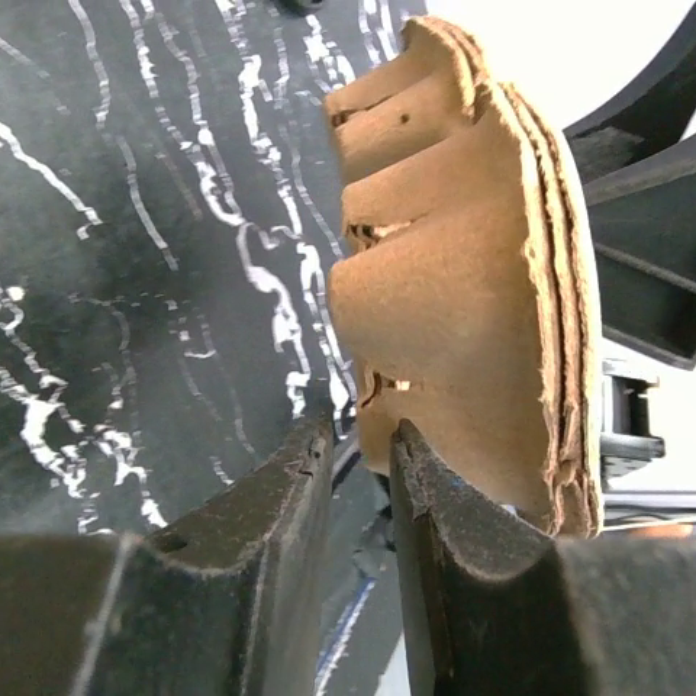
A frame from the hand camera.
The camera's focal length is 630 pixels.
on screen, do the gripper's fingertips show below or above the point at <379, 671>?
above
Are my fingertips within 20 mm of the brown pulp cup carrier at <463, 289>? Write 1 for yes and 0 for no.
0
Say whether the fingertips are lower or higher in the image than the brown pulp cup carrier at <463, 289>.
lower
